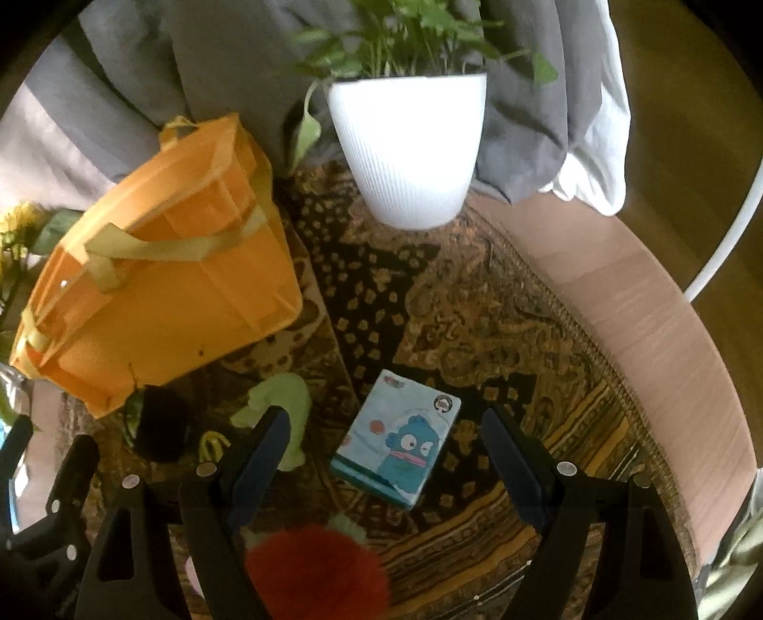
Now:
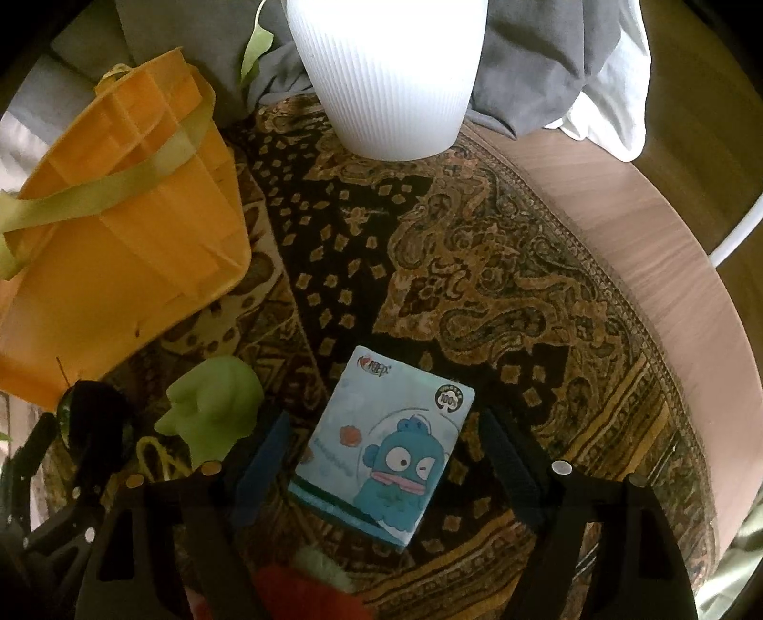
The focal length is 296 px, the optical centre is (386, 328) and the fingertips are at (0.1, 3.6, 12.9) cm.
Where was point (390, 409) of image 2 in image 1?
[404, 409]
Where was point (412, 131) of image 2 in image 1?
[426, 206]
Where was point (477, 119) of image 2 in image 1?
[480, 188]
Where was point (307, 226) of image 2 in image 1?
[344, 282]
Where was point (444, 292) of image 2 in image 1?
[445, 335]
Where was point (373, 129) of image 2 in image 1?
[396, 205]
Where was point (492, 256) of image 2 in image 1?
[482, 308]
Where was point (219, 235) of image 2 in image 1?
[278, 283]
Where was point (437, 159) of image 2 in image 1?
[445, 228]
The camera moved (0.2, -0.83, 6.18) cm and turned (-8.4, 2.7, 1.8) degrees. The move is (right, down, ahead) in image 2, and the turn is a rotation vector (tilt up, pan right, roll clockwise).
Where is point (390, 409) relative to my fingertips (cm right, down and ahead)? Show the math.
In image 1: (404, 409)
Lens distortion: small
Without the rotation = (404, 409) rotated by (8.4, -2.7, -1.8) degrees = (391, 363)
Shift in y = 363 − 409 = -46 px
Pixels from centre = 363 − 328 = 35 px
Depth = (focal length × move down − pixels from centre × move ahead) ÷ shift = (296 × (-0.83) − 35 × 6.18) ÷ (-46) = (-245.68 − 216.3) ÷ (-46) = -461.98 ÷ (-46) = 10.0 cm
Right of the camera = (x − centre x) × depth ÷ focal length = (390 − 386) × 10.0 ÷ 296 = 0.1 cm
Down from the camera = (y − centre y) × depth ÷ focal length = (409 − 328) × 10.0 ÷ 296 = 2.7 cm
From the fingertips = (right, down, depth) − fingertips = (0.1, 2.7, 10.0) − (0.1, 3.6, 12.9) = (0.0, -0.9, -2.9) cm
Between the fingers? maybe
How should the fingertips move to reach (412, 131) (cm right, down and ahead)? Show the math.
In image 1: (426, 206)
Lens distortion: too large to triangulate
Depth by eye ≈ 17.9 cm
Right of the camera ≈ 1.9 cm
Down from the camera ≈ -14.3 cm
From the fingertips = (right, down, depth) − fingertips = (1.9, -14.3, 17.9) − (0.1, 3.6, 12.9) = (1.8, -17.9, 5.0) cm
Between the fingers? no
